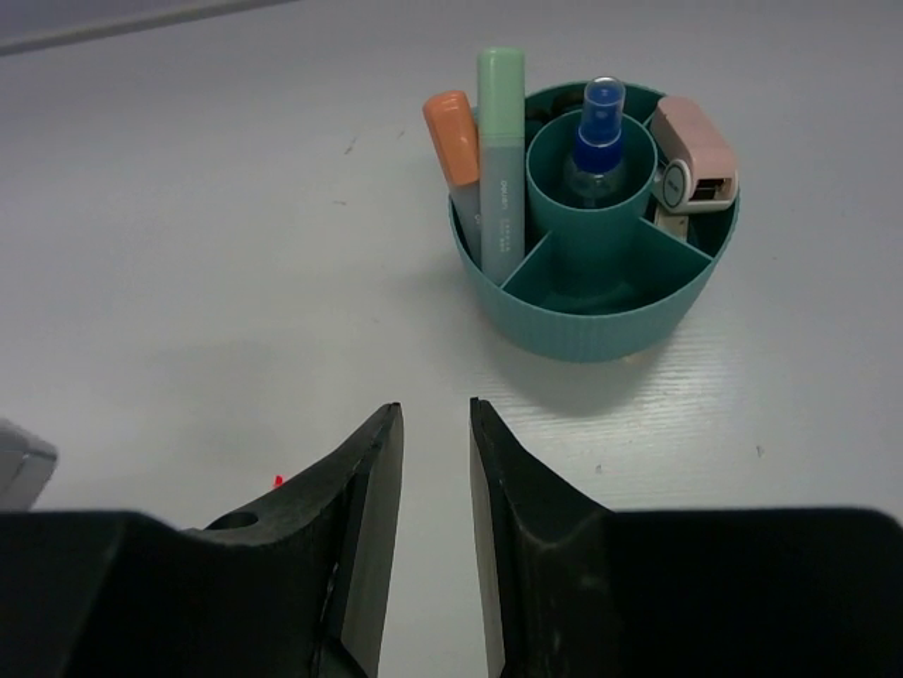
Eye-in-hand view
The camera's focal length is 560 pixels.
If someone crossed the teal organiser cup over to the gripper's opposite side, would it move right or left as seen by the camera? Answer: Left.
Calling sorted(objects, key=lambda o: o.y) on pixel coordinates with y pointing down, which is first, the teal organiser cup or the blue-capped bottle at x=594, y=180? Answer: The blue-capped bottle.
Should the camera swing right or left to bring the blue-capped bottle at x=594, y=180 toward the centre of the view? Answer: Right.
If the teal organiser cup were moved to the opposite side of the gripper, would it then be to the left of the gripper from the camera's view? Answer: Yes.
